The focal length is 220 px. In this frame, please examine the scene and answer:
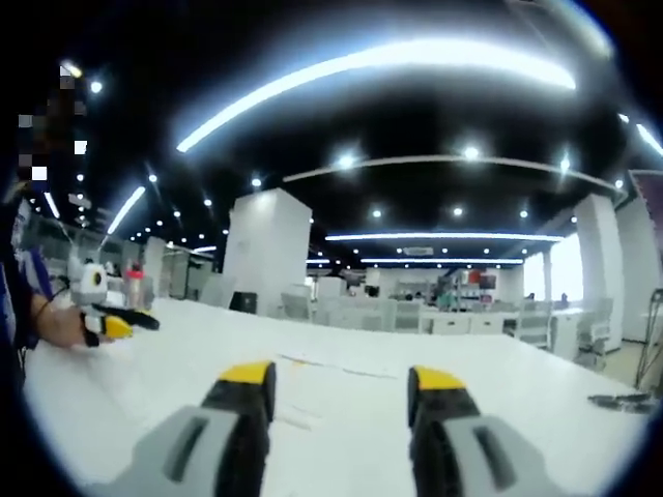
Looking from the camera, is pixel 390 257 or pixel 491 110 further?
pixel 390 257

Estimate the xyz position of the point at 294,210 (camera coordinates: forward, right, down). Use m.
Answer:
(3.692, -0.763, -0.949)

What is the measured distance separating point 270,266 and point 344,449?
10.190 ft

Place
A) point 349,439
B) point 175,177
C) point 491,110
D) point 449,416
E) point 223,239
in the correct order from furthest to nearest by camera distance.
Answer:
1. point 223,239
2. point 175,177
3. point 491,110
4. point 349,439
5. point 449,416

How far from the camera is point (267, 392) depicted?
79 mm

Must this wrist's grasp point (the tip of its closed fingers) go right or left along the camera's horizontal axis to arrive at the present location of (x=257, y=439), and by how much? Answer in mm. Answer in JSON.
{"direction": "left", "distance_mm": 39}

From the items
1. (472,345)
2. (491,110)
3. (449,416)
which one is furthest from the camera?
(491,110)

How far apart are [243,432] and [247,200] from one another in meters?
3.964

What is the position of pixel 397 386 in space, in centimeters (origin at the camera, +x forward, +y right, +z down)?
(32.5, 10.2, 21.1)

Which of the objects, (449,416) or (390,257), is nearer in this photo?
(449,416)

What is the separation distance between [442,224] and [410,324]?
3.596 m

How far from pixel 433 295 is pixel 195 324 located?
5.230m

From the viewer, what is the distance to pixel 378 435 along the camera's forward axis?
0.590ft

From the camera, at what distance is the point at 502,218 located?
160.08 inches

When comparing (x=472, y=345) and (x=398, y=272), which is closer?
(x=472, y=345)

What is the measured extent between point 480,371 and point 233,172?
12.746ft

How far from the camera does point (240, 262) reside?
3.212 metres

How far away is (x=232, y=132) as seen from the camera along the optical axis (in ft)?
7.448

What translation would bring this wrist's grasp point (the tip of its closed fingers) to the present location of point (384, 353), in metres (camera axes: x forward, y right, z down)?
(0.430, 0.117, 0.190)

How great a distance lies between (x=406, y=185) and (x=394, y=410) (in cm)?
384.3

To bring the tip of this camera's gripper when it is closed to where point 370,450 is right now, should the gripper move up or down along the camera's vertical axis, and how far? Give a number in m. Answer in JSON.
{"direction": "down", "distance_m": 0.124}

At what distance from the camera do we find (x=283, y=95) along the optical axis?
71.97 inches

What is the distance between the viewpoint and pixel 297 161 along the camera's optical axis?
297.1cm

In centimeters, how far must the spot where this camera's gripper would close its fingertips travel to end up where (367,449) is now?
12.8

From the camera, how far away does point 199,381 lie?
0.249 meters

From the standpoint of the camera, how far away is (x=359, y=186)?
368.3cm

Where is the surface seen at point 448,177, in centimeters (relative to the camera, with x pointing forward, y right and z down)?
(316.0, 186.4, -148.4)
